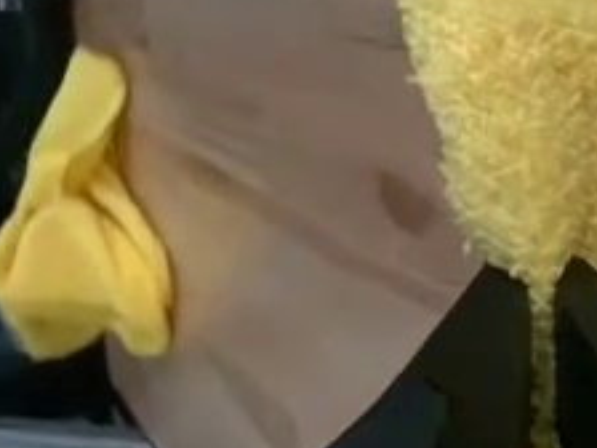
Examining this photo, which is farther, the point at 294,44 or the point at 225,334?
the point at 225,334

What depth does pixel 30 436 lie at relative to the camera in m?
0.67

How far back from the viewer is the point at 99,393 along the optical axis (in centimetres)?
71.3

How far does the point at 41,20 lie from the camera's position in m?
0.63

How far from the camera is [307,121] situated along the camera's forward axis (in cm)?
31.5

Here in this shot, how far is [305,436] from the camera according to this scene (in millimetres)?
369

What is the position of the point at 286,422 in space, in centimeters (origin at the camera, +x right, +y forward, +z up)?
(-0.3, 38.5, -8.4)

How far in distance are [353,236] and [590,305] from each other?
0.691 feet

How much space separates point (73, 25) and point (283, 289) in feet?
1.15

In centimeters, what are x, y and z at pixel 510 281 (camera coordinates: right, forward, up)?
(2.4, 9.5, -0.6)

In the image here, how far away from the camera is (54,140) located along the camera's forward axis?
0.56 m

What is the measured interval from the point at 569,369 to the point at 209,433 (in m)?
0.43

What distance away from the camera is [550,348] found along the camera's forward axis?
0.09m

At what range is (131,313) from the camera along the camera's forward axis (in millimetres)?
520

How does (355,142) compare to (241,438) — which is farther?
(241,438)

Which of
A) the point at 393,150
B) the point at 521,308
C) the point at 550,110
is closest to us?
the point at 521,308

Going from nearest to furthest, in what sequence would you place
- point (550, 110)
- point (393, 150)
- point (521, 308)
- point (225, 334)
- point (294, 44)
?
point (521, 308), point (550, 110), point (393, 150), point (294, 44), point (225, 334)

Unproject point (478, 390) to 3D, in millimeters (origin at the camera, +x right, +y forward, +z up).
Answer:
(15, 71, -14)

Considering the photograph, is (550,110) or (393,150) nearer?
(550,110)

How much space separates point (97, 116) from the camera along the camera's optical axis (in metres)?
0.55

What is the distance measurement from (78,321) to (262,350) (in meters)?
0.20

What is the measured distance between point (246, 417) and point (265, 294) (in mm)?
79

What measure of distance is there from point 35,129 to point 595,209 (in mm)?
582
